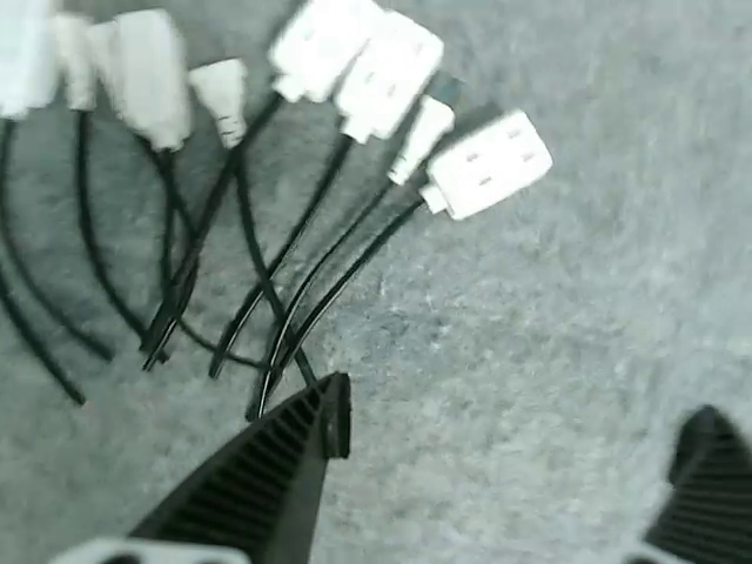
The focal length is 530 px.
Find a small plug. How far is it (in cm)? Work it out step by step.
Position in the image: (423, 131)
Edge pixels: (407, 179), (442, 103)
Apparent size = sqrt((442 - 407)**2 + (179 - 103)**2) = 84 px
True size ~ 3.6 cm
Distance from the camera = focal length * true size / apparent size = 530 * 3.6 / 84 = 22.7 cm
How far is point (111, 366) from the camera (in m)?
0.247
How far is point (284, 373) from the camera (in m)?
0.245
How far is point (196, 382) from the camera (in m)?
0.246
